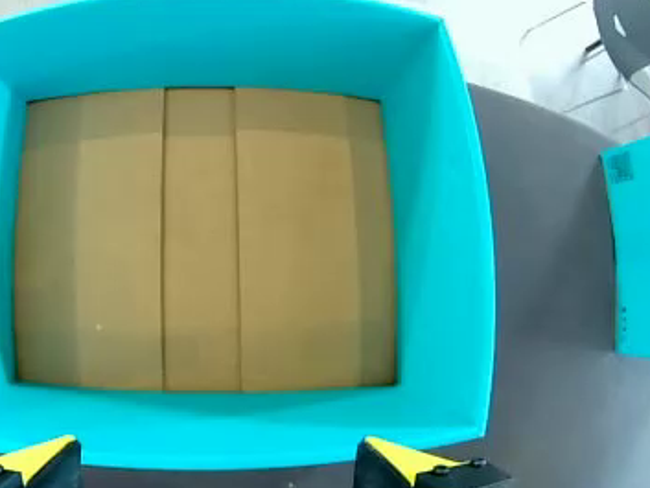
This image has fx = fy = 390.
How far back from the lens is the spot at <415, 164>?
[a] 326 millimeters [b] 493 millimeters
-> a
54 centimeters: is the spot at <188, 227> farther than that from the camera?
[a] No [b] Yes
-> a
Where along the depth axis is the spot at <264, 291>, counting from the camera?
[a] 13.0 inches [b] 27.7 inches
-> a
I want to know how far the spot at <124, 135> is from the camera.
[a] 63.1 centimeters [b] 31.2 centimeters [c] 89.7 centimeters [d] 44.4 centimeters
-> b
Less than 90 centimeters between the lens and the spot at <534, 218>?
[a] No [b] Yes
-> b
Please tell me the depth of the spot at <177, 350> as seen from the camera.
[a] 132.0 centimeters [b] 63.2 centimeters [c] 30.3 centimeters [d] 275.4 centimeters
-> c
